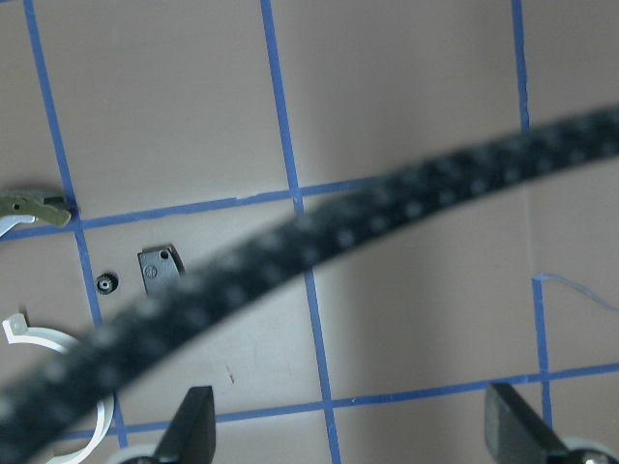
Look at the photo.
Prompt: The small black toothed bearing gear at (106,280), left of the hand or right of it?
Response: Left.

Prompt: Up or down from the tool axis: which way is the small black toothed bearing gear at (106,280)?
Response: Down.

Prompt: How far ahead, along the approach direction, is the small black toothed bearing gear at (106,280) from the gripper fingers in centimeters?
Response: 32.1 cm.

